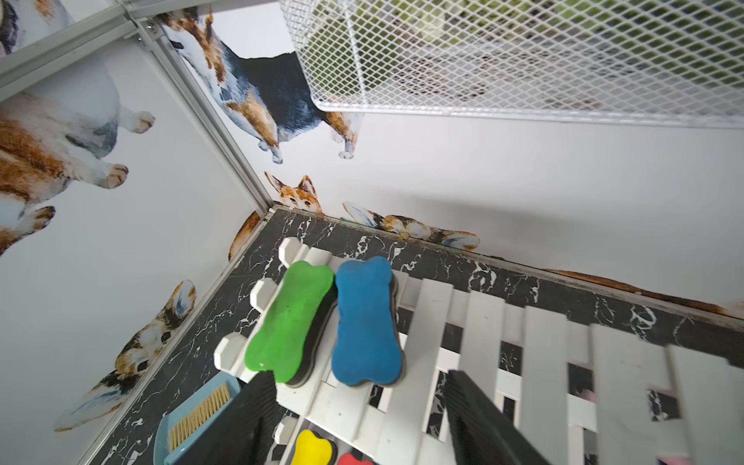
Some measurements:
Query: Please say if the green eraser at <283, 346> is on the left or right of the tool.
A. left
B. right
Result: A.
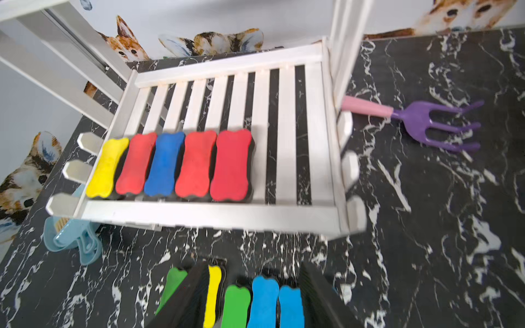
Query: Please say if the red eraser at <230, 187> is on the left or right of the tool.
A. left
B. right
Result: A.
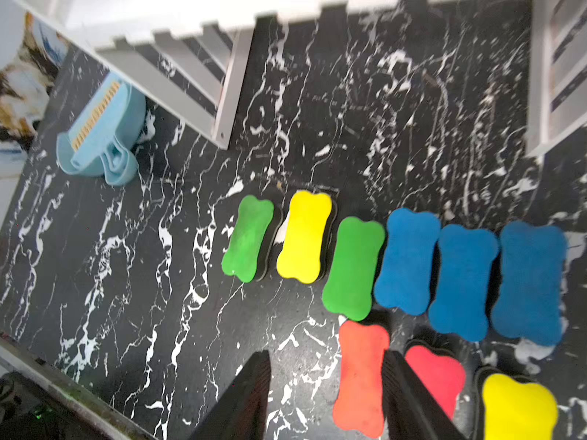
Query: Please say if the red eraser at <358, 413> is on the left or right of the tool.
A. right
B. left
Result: A.
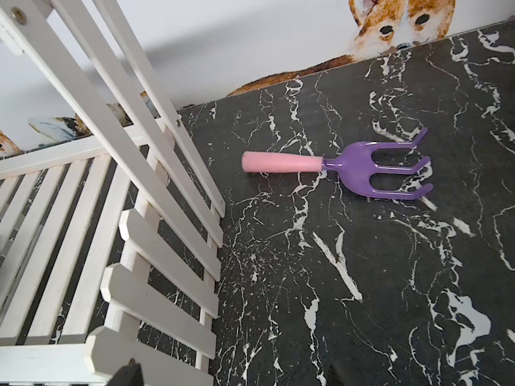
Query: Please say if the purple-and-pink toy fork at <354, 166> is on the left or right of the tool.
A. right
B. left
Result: A.
